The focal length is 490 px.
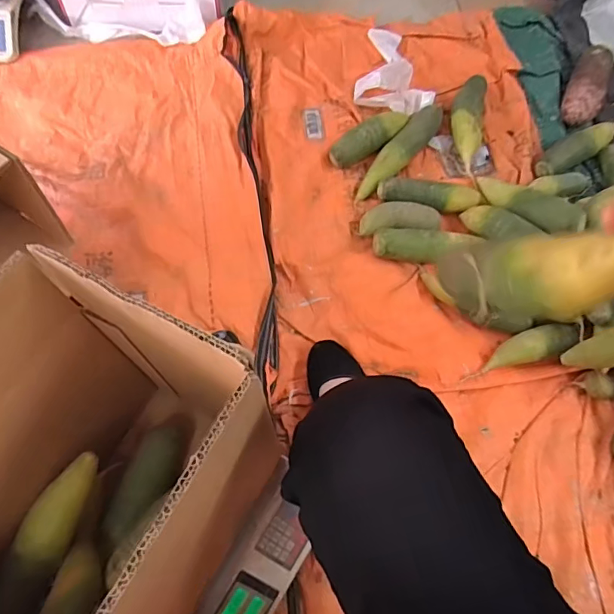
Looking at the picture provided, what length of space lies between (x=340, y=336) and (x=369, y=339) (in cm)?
4.9

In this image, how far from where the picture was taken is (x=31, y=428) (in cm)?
45.6

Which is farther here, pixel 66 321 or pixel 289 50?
pixel 289 50

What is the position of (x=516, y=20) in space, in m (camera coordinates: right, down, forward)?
(0.509, -0.696, 1.185)

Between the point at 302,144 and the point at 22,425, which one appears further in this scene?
the point at 302,144

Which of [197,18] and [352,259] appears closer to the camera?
[352,259]

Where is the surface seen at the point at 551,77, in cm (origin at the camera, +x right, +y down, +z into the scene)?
(55.3, -51.9, 110.1)

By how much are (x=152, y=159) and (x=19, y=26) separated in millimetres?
498

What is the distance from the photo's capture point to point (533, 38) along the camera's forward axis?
1.163 metres

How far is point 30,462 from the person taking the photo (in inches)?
18.82

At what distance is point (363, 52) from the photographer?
113.1cm

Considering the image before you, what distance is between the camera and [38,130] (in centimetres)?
98.8

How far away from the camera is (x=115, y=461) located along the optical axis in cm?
59.5

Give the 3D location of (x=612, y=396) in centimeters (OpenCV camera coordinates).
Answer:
(49.4, 14.4, 78.8)

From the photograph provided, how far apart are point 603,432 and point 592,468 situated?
6.3 centimetres

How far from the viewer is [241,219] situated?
2.879ft

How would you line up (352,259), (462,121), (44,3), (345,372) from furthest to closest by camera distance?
1. (44,3)
2. (462,121)
3. (352,259)
4. (345,372)

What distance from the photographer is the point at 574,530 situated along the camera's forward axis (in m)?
0.707

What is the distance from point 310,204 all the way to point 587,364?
1.774 feet

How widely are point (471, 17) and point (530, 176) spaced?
1.700 feet

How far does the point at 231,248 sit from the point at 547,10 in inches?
41.64

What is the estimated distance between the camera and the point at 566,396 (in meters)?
0.794

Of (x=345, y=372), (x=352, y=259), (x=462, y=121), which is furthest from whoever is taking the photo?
(x=462, y=121)
